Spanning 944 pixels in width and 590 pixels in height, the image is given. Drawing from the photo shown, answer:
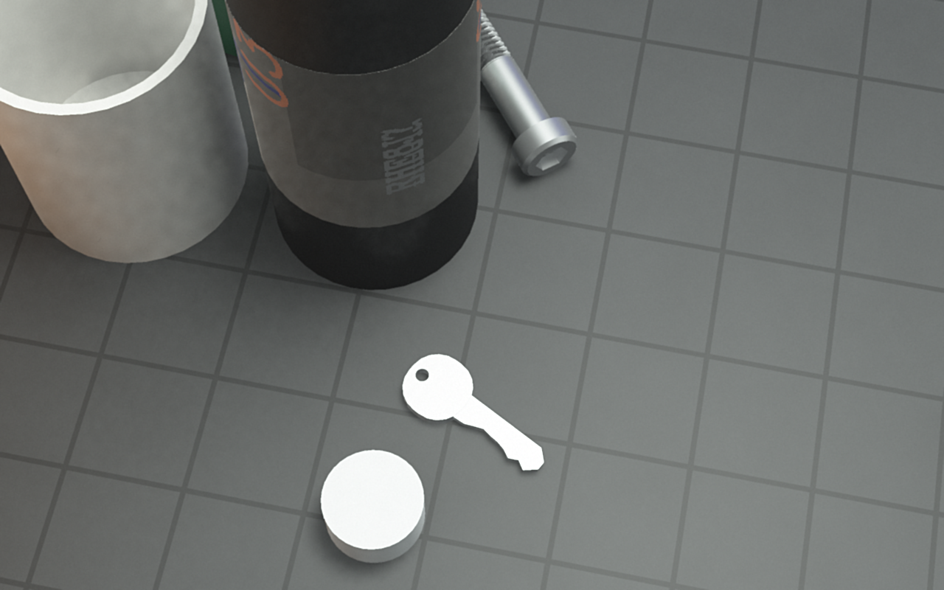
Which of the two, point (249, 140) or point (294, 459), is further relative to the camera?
point (249, 140)

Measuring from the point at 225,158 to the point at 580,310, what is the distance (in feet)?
0.358

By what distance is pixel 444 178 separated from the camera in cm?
41.9

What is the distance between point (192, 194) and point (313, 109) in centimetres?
8.4

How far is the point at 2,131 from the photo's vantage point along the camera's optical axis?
413mm

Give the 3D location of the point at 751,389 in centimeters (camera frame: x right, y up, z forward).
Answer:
(7.8, -2.6, 45.0)

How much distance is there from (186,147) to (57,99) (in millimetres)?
75

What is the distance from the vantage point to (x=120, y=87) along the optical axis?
48.6 centimetres

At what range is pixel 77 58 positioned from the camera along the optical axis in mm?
472

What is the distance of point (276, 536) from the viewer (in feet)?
1.418

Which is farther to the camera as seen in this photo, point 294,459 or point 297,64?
point 294,459

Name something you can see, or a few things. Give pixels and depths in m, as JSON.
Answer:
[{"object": "key", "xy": [462, 407], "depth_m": 0.444}]

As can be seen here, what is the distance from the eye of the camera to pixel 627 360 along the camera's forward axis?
45.4 centimetres

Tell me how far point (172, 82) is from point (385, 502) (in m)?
0.121

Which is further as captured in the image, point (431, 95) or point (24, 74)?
point (24, 74)

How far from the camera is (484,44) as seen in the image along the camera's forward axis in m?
0.480

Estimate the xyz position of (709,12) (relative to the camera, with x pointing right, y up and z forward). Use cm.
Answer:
(7.4, 8.8, 50.2)

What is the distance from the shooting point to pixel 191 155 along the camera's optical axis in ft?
1.411
